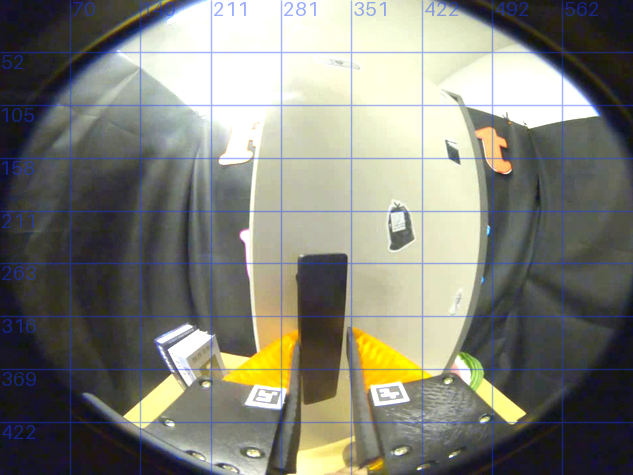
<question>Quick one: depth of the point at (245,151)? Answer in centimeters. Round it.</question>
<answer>86cm</answer>
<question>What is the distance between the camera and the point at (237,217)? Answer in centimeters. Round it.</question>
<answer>87cm</answer>
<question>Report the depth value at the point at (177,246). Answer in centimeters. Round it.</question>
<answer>81cm</answer>
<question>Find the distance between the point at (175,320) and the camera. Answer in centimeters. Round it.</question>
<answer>73cm</answer>
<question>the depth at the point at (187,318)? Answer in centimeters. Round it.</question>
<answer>79cm</answer>
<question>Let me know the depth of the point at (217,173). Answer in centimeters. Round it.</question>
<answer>87cm</answer>
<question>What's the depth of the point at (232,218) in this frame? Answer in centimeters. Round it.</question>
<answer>87cm</answer>
